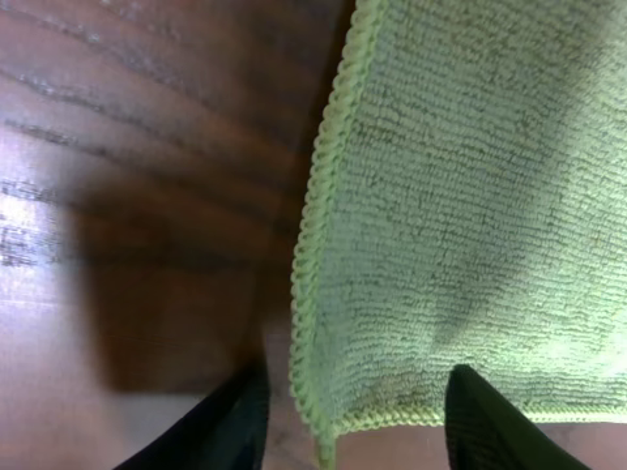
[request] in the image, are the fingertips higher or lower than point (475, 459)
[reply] higher
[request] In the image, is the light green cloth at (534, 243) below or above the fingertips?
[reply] above
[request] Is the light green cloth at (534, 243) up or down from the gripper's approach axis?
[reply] up
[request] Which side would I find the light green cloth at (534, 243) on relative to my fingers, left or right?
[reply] right
